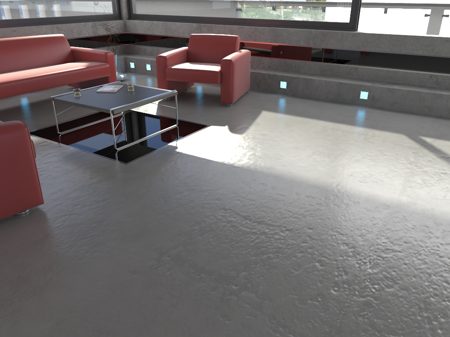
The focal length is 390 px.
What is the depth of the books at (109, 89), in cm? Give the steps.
Endpoints: (96, 91), (123, 86)
True span ≈ 32.9 cm
Span in pixels = √((123 - 96)² + (91 - 86)²) = 27 px
Depth = focal length · true span / span in pixels = 390 · 32.9 / 27 = 475.2 cm
